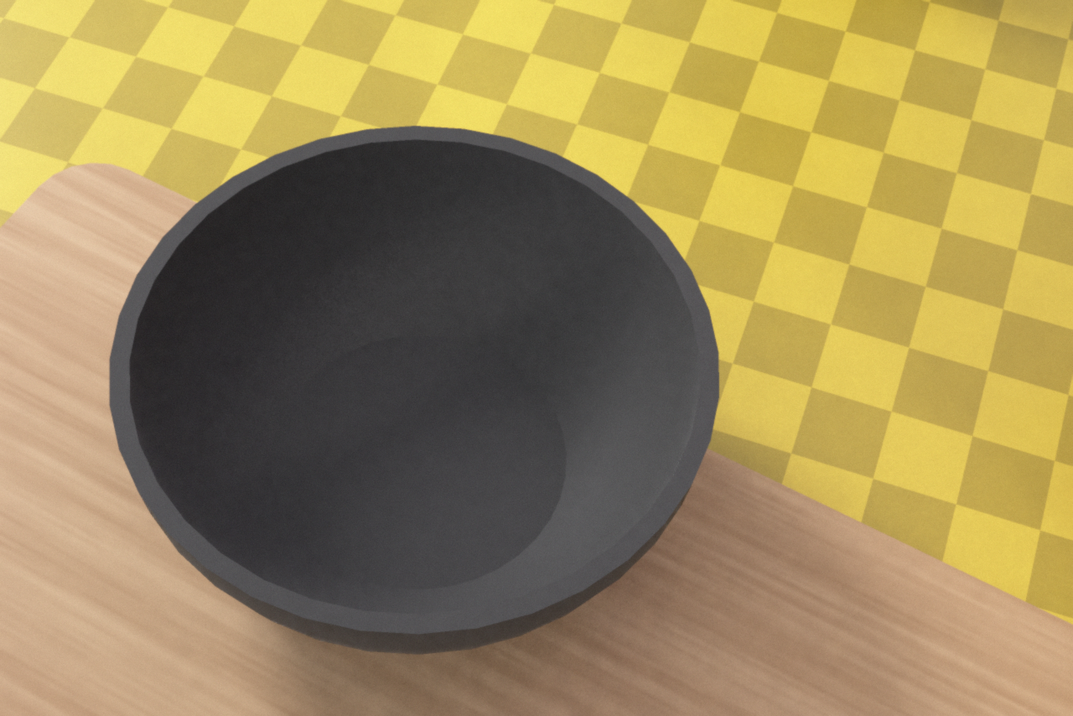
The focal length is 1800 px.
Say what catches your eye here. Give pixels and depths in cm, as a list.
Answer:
- bowl (414, 387): 30.4 cm

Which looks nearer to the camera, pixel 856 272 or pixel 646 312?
pixel 646 312

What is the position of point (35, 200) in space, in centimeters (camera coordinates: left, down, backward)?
(9.1, -2.9, -32.9)

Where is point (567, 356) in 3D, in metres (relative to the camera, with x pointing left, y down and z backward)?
(-0.005, 0.000, -0.304)

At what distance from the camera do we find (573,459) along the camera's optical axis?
29.7 cm

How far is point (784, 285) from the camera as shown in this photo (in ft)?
1.068

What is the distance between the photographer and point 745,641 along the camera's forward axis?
28.5 cm

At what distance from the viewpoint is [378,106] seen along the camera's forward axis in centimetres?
34.5

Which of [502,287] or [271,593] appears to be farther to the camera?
[502,287]

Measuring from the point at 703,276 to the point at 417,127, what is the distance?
2.43 inches

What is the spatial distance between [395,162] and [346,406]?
42mm

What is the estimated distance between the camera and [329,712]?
0.276 metres

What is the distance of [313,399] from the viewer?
0.302 m

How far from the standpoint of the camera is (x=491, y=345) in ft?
1.015

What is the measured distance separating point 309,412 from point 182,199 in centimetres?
5.5

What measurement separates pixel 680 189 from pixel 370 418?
0.078m

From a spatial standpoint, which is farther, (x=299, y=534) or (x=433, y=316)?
(x=433, y=316)

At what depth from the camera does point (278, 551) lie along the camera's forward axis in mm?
283
